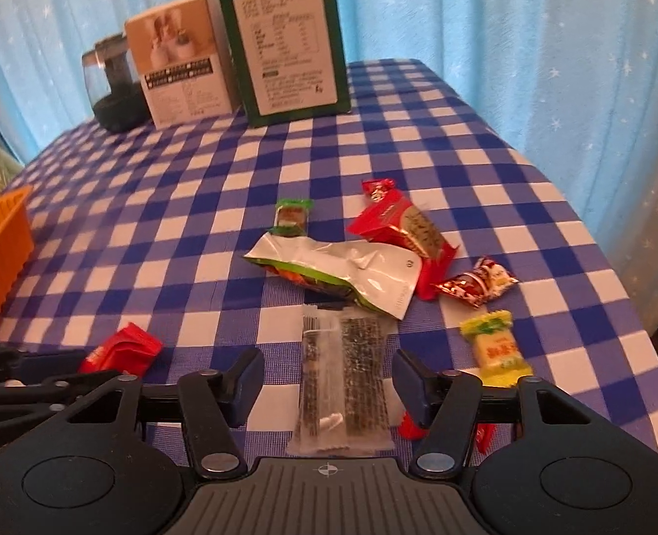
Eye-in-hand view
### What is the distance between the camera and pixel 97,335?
The distance from the camera to pixel 97,335 comes out to 9.2 inches.

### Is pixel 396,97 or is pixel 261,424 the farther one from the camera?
As for pixel 396,97 and pixel 261,424, the farther away is pixel 396,97.

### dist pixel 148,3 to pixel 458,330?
The direct distance between pixel 148,3 and pixel 458,330 works out to 35.0 inches.

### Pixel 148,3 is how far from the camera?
The depth of pixel 148,3 is 23.5 inches.

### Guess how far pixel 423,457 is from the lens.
Pixel 423,457 is at a depth of 2.3 inches.

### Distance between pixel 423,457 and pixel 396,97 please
Between pixel 423,457 and pixel 396,97, the distance is 18.4 inches.

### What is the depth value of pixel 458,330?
The depth at pixel 458,330 is 8.0 inches.

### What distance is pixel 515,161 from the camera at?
Pixel 515,161 is at a depth of 12.2 inches.

